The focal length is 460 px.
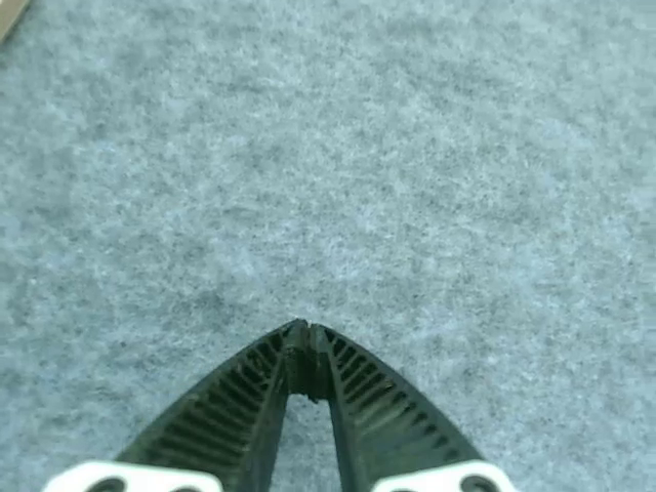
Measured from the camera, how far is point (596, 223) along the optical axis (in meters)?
0.159

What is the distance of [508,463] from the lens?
139mm

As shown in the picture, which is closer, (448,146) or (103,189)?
(103,189)

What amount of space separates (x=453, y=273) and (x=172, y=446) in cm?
9.6

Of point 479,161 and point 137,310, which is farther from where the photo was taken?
point 479,161

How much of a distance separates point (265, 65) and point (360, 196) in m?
0.051

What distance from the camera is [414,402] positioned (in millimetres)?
93

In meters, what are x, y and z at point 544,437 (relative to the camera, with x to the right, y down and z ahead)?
(0.063, 0.059, 0.143)

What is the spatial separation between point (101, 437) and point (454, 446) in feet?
0.295

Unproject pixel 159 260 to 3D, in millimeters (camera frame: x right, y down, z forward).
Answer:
(-50, 4, 129)

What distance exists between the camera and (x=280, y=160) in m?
0.141

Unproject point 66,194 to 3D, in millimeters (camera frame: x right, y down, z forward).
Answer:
(-75, -14, 127)

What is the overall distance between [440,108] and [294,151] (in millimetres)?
52

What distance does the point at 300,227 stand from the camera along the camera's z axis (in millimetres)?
139

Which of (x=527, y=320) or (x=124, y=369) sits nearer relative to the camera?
(x=124, y=369)

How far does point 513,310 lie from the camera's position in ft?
0.484

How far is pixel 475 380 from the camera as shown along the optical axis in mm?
141

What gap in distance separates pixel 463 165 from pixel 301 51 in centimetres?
6.4

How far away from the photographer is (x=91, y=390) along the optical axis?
0.120 metres

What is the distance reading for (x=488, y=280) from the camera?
148mm

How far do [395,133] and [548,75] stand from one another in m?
0.064
